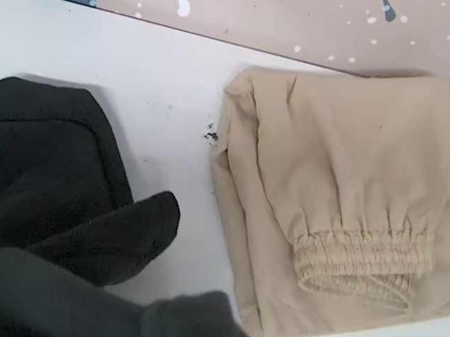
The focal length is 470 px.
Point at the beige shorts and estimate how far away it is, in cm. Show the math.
Pixel: (349, 200)
Edge pixels: (332, 75), (376, 328)
Apparent size = sqrt((376 - 332)^2 + (328 - 75)^2) = 257 px
Real size: about 26.8 cm
Distance = focal length * real size / apparent size = 470 * 26.8 / 257 = 49.0 cm
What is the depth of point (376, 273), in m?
0.466
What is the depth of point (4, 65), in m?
0.531
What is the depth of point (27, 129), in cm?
45.4
